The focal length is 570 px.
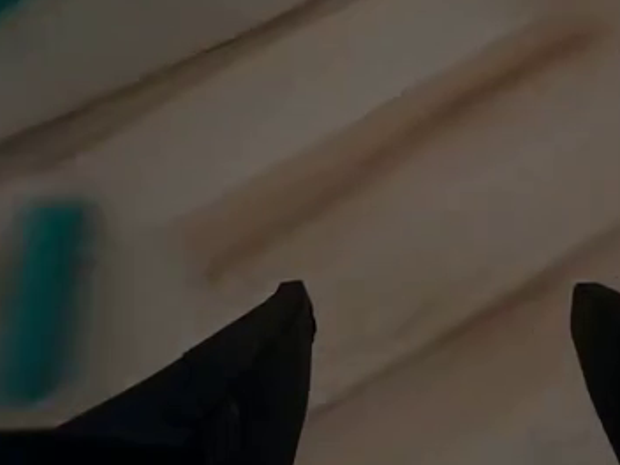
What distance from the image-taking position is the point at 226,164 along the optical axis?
0.777ft

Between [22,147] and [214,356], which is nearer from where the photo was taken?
[214,356]

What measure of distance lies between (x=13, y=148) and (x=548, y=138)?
0.217 m

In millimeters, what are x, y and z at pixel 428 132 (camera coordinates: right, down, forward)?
(50, -41, 232)

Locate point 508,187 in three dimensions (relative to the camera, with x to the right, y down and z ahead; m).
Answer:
(0.083, -0.019, 0.230)

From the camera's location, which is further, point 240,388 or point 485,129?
point 485,129

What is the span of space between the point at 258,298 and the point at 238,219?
0.033 metres

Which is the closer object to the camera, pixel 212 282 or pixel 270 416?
pixel 270 416

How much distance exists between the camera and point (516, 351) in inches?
9.09

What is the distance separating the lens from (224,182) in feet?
0.778

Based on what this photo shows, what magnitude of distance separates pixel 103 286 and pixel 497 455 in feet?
0.572

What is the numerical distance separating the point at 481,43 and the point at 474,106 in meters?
0.027

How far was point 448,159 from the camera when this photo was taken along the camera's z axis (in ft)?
0.759

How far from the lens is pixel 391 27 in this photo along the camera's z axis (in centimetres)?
23.2

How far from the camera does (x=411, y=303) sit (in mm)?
233

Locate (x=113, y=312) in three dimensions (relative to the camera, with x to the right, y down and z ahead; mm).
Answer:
(-76, 31, 241)

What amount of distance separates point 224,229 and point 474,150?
10.8 centimetres

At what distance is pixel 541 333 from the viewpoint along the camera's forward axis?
0.755ft

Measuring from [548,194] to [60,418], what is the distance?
8.50 inches

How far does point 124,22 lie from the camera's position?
23.8 centimetres

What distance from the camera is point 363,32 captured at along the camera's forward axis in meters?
0.233
